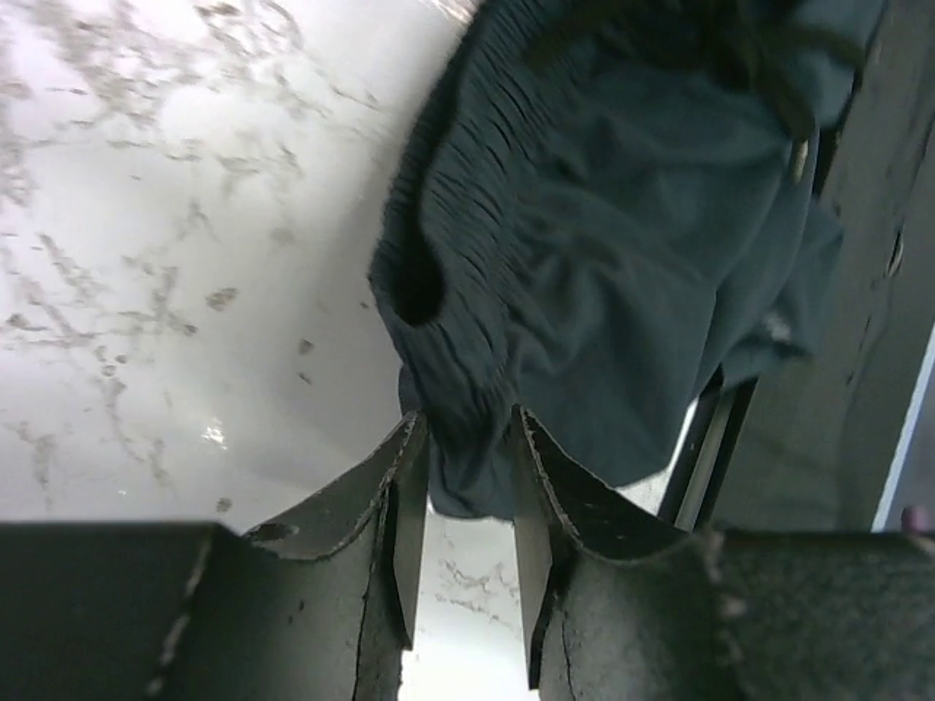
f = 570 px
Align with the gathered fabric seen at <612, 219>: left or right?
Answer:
Looks like right.
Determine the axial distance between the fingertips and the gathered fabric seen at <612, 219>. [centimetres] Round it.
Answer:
The gathered fabric seen at <612, 219>: 12 centimeters.
